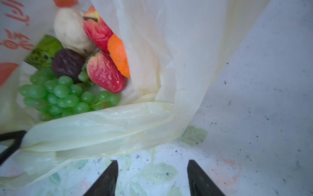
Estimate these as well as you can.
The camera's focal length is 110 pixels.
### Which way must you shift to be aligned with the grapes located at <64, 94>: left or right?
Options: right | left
left

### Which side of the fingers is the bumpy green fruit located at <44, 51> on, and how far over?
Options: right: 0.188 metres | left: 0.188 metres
left: 0.188 metres

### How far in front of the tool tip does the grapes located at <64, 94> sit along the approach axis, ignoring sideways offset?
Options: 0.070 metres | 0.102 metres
0.102 metres

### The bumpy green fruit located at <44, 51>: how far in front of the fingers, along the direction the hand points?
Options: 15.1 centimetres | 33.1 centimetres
15.1 centimetres

